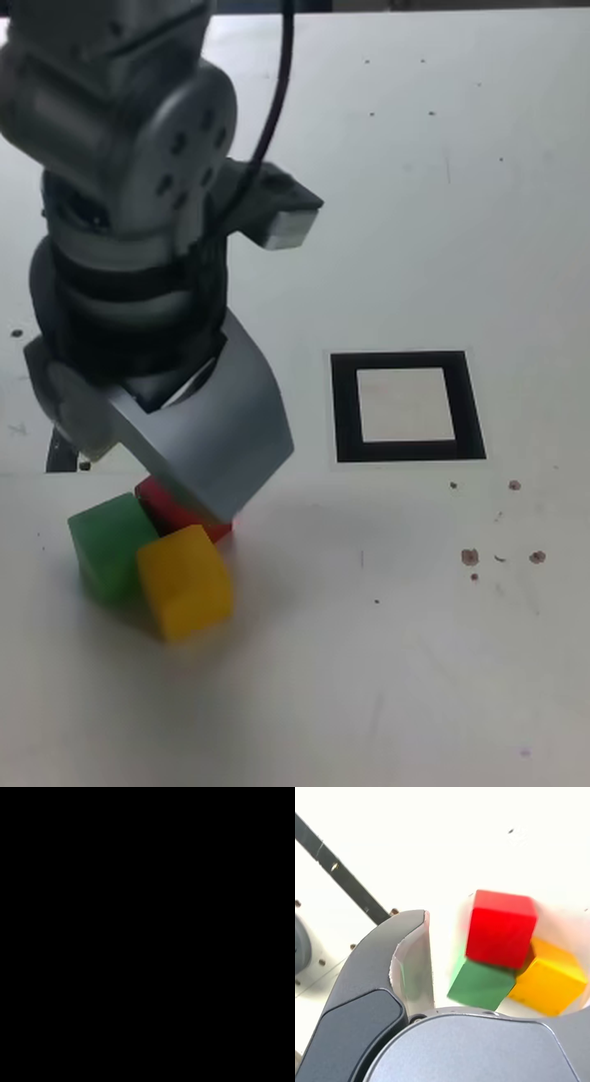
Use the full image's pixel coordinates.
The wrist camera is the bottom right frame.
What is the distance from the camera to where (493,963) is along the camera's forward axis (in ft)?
0.564

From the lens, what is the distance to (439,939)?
0.710ft

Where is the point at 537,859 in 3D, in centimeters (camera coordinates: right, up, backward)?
(6.6, 5.3, -17.1)

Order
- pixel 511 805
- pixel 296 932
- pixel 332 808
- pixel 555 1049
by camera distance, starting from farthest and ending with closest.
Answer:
pixel 296 932 → pixel 332 808 → pixel 511 805 → pixel 555 1049

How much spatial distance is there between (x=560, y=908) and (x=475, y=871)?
0.069 metres

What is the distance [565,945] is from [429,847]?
13.2 centimetres

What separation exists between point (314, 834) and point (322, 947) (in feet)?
0.376

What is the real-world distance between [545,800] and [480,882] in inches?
2.58

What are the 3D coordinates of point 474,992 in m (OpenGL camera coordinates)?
(0.024, -0.045, -0.186)

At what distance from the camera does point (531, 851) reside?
0.170m

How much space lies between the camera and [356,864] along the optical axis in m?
0.197

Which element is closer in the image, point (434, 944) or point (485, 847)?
point (485, 847)

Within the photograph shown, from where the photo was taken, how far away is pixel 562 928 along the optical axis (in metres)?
0.191

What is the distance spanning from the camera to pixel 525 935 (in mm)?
156

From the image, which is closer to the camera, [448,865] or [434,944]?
[448,865]

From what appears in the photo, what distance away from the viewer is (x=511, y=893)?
0.609 ft

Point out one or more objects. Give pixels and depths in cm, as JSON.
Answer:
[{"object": "red block", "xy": [501, 928], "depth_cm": 15.7}, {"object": "green block", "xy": [481, 983], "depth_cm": 18.1}, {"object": "yellow block", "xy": [548, 977], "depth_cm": 17.1}]

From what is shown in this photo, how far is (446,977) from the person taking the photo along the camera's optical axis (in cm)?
23.5
